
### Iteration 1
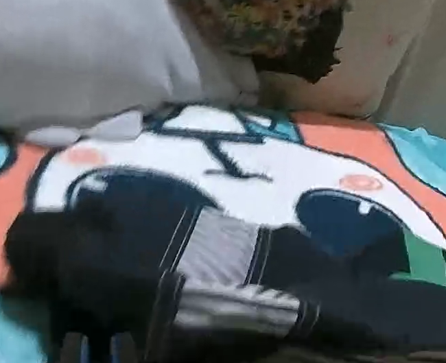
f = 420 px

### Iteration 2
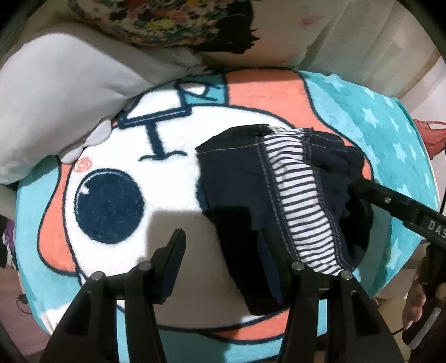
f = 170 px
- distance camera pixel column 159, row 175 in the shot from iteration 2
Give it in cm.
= 17.2
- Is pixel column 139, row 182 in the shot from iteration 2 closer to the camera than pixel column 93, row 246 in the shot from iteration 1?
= No
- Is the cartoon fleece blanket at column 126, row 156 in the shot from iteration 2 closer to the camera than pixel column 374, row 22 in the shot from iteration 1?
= Yes
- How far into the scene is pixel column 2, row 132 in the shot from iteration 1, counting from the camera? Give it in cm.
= 30.5
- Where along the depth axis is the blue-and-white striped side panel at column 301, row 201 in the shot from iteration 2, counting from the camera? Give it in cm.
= 12.7
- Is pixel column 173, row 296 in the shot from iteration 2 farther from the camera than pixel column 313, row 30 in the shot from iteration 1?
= No
